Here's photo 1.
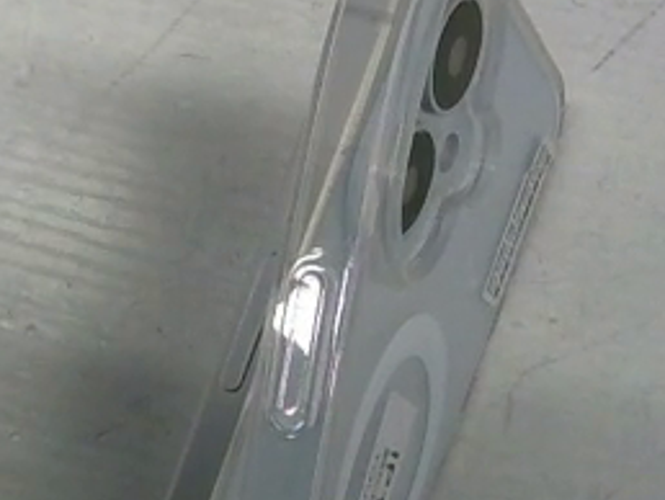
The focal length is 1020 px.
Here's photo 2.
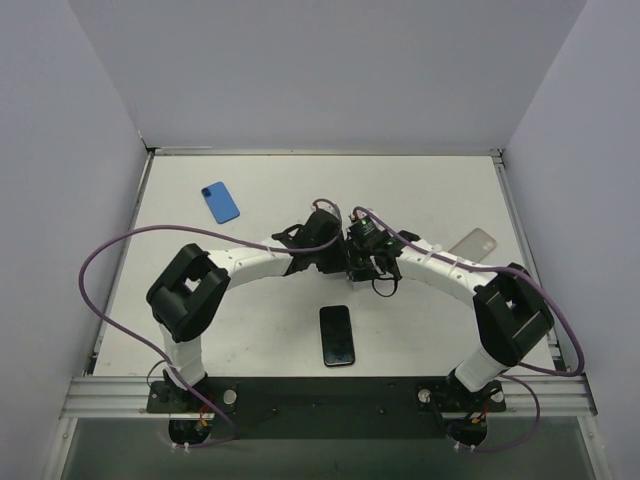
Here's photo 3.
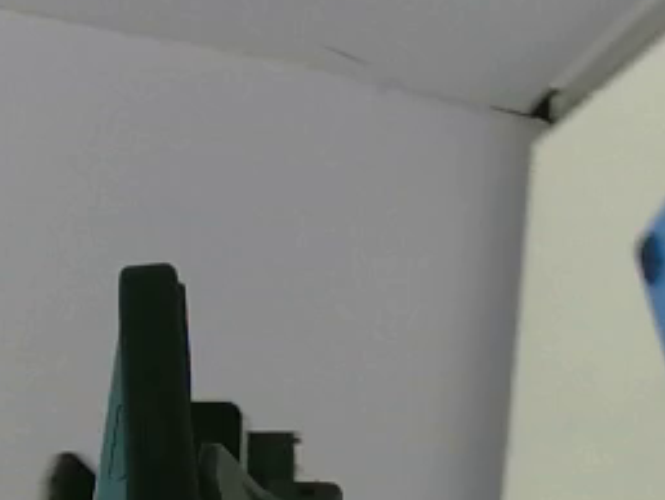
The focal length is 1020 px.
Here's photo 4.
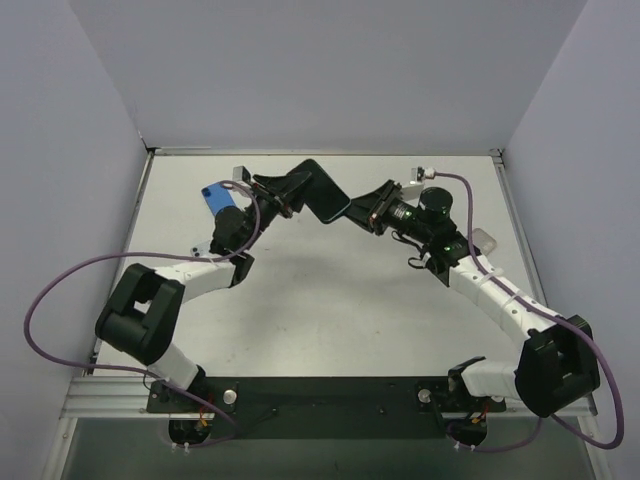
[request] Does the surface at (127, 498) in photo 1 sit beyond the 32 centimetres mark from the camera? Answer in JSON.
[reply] {"result": false}
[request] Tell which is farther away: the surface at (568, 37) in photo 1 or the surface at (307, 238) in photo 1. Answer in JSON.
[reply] {"result": "surface at (568, 37) in photo 1"}
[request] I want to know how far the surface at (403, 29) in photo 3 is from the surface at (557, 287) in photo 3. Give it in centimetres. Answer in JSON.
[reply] {"result_cm": 21.9}
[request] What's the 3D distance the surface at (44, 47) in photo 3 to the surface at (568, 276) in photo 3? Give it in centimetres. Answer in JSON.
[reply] {"result_cm": 41.1}
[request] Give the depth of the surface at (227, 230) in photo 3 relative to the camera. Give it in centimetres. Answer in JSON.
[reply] {"result_cm": 77.6}
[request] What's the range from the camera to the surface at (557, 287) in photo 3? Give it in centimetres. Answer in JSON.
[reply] {"result_cm": 69.9}
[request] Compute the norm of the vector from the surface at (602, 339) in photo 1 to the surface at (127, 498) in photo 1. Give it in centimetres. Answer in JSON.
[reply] {"result_cm": 8.9}
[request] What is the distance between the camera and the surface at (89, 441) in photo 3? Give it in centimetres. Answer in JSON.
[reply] {"result_cm": 70.1}
